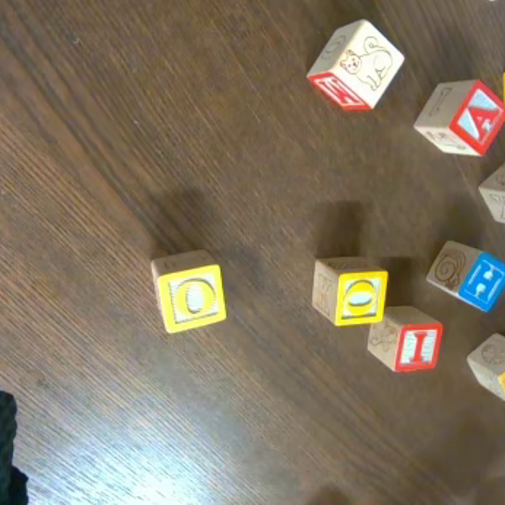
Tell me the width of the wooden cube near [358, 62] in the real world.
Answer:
approx. 3.7 cm
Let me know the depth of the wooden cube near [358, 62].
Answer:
approx. 22.8 cm
